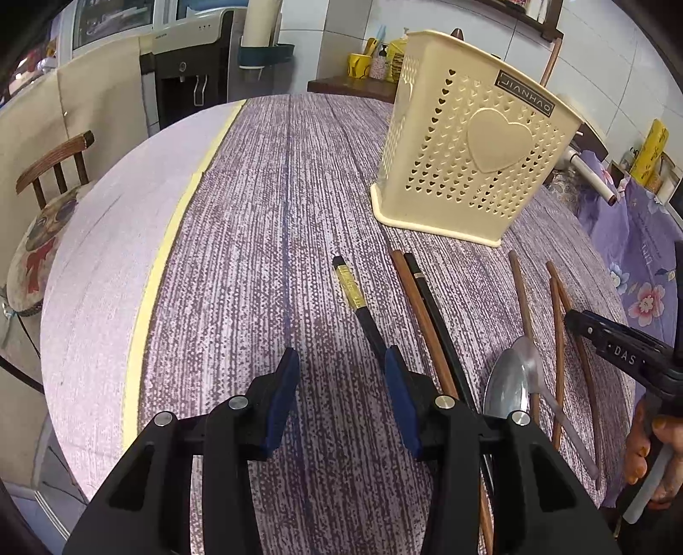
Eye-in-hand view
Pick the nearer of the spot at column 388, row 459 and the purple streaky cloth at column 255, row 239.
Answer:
The nearer one is the spot at column 388, row 459.
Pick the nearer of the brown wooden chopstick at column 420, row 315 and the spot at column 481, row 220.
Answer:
The nearer one is the brown wooden chopstick at column 420, row 315.
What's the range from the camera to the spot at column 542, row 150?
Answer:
Depth: 13 centimeters.
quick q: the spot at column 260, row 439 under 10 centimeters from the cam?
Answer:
yes
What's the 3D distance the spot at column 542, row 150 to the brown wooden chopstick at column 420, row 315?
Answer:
Somewhere around 16 centimeters.
